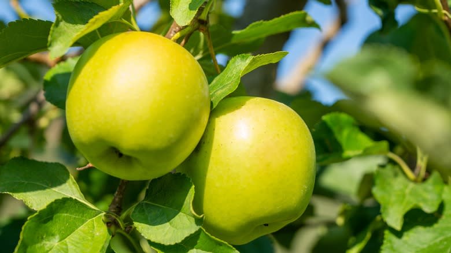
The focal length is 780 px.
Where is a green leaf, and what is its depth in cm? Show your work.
Pixel: (274, 26)
Edge pixels: (232, 38), (311, 18)
Size in the image = √((311 − 232)² + (38 − 18)²) = 81 px
Actual size ≈ 5.0 cm
Depth = focal length × actual size ÷ size in the image = 780 × 5.0 ÷ 81 = 48.1 cm
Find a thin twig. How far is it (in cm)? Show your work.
Pixel: (210, 47)
Edge pixels: (203, 25), (219, 73)
Size in the image = √((219 − 203)² + (73 − 25)²) = 51 px
Actual size ≈ 2.8 cm
Depth = focal length × actual size ÷ size in the image = 780 × 2.8 ÷ 51 = 42.8 cm
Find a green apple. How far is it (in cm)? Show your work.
Pixel: (136, 104)
Edge pixels: (127, 178), (145, 33)
Size in the image = √((145 − 127)² + (178 − 33)²) = 146 px
Actual size ≈ 6.8 cm
Depth = focal length × actual size ÷ size in the image = 780 × 6.8 ÷ 146 = 36.3 cm
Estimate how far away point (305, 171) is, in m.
0.391
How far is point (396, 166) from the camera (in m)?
0.522
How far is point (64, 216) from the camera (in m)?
0.386
